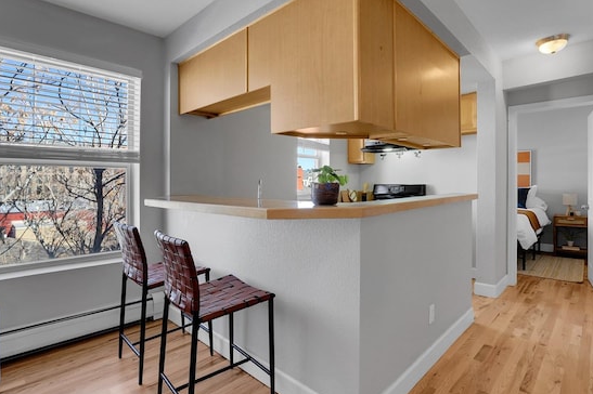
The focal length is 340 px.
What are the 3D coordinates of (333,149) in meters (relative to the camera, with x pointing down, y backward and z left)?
(-0.73, -5.20, -0.56)

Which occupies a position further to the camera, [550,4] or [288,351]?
[550,4]

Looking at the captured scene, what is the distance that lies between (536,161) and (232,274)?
20.7 feet

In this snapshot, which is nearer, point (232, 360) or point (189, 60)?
point (232, 360)

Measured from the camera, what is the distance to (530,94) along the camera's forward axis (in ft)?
13.0

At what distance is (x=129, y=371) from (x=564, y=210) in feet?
22.6

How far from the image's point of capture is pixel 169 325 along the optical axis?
2.97 meters

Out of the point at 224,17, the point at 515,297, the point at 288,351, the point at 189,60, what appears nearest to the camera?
the point at 288,351

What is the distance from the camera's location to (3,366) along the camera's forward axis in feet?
7.34

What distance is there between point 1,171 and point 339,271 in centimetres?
244

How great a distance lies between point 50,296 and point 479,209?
13.4 feet

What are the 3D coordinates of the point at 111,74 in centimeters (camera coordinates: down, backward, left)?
(-103, -275, 155)

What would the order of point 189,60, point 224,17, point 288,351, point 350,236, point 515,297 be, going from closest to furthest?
point 350,236
point 288,351
point 224,17
point 189,60
point 515,297

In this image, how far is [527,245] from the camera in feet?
15.5

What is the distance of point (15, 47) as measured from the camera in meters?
2.27

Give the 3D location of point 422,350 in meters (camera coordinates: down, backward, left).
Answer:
(0.98, -2.20, -0.80)

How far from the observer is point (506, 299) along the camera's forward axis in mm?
3636

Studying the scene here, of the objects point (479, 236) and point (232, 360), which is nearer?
point (232, 360)

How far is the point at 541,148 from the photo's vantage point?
6.20m

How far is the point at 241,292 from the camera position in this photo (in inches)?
74.8

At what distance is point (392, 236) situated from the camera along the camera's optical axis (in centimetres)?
188

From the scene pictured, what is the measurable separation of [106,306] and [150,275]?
0.83m

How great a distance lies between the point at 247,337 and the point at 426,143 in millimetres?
2120
